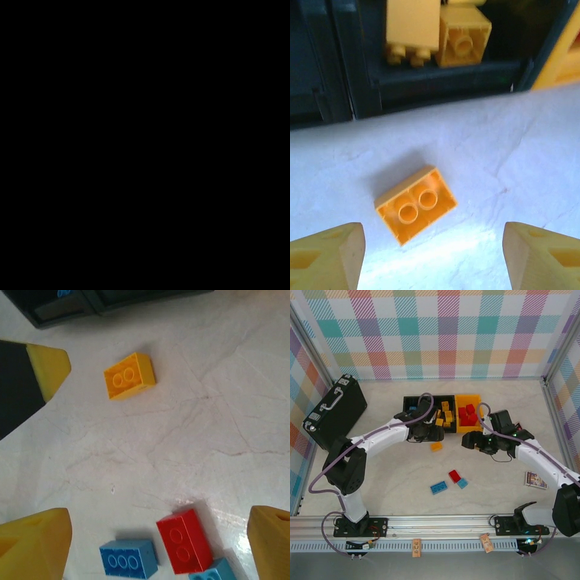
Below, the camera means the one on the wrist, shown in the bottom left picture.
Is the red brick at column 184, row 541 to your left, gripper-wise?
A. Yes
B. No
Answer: B. No
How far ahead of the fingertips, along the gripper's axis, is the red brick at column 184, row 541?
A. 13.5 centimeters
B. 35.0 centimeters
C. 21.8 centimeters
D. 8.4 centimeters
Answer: D. 8.4 centimeters
